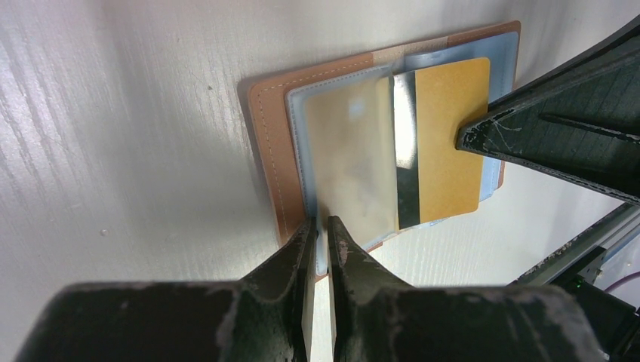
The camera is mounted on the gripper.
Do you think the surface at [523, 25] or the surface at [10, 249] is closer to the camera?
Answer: the surface at [10, 249]
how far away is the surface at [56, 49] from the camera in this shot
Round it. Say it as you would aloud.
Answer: nine centimetres
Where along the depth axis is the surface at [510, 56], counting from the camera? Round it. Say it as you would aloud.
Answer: seventeen centimetres
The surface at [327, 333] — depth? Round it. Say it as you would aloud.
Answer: nineteen centimetres
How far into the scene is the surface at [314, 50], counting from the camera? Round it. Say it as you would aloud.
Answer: thirteen centimetres
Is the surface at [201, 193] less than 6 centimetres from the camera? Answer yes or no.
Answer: no
